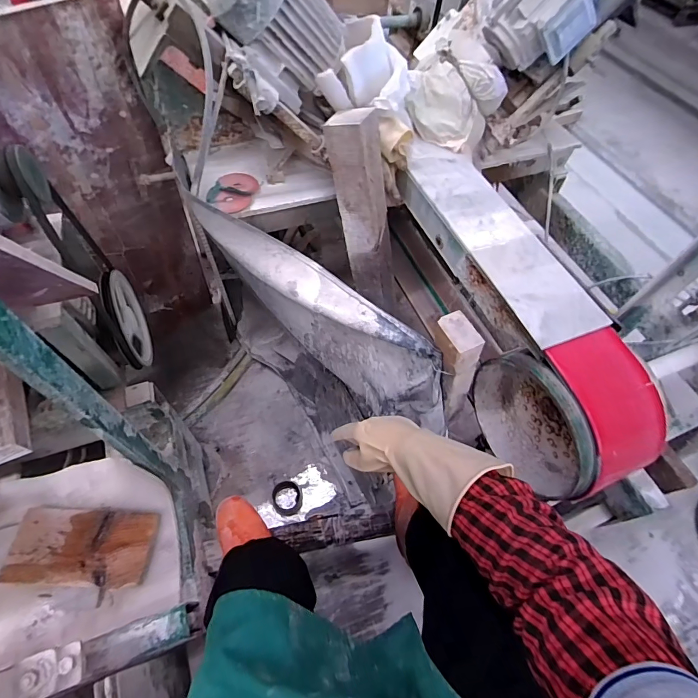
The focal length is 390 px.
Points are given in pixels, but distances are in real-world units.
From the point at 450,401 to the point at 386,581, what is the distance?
23.30 inches

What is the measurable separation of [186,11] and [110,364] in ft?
1.982

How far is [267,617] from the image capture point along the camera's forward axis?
1.392ft

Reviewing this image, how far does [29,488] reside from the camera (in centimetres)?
74.2

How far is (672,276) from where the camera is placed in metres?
0.889

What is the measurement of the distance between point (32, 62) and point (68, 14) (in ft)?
0.336

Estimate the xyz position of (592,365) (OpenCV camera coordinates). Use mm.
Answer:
(371, 25, 600)

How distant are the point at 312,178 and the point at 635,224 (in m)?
2.158

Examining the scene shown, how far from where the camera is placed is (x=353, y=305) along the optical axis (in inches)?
29.96

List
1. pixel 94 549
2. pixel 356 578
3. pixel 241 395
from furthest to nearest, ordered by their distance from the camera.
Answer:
pixel 241 395 → pixel 356 578 → pixel 94 549

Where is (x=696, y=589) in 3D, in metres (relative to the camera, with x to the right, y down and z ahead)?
(0.937, 0.650, 1.063)

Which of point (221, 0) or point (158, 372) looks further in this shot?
point (158, 372)

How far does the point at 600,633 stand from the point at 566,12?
955mm

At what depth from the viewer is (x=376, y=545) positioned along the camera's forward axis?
3.486ft

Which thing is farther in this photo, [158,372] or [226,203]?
[158,372]

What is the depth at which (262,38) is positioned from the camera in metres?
0.654

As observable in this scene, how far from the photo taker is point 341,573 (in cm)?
105.6

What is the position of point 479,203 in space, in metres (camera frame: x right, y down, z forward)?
(0.260, -0.290, 0.784)

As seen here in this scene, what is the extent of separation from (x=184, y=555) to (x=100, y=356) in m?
0.400

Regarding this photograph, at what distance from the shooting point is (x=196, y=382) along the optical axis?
1303mm

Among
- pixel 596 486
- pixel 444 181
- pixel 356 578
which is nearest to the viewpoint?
pixel 596 486

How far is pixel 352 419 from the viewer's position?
112.8 cm

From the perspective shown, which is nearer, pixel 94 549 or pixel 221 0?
pixel 221 0
